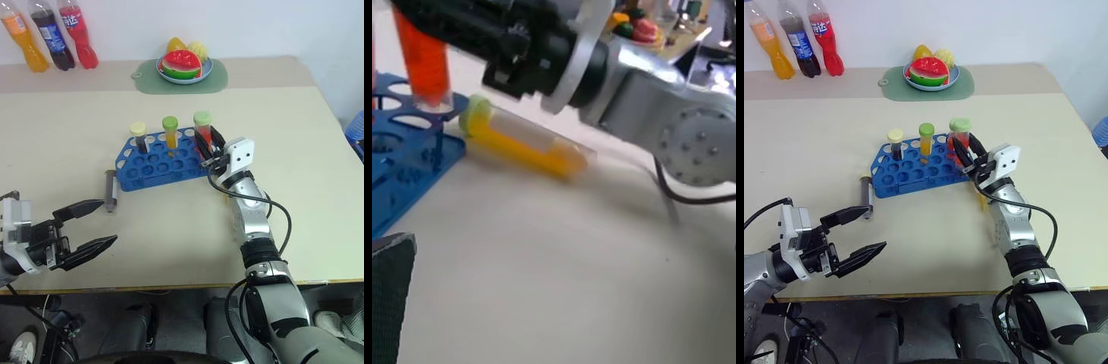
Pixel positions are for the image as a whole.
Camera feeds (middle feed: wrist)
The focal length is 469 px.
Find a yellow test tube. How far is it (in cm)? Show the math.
Pixel: (524, 145)
Opposite edges: (513, 162), (533, 123)
Size in pixels = sqrt((533 - 513)**2 + (162 - 123)**2) = 44 px
True size ~ 3.6 cm
Depth = focal length * true size / size in pixels = 469 * 3.6 / 44 = 38.4 cm
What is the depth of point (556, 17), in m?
0.29
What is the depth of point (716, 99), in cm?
29.9
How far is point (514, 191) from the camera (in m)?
0.34
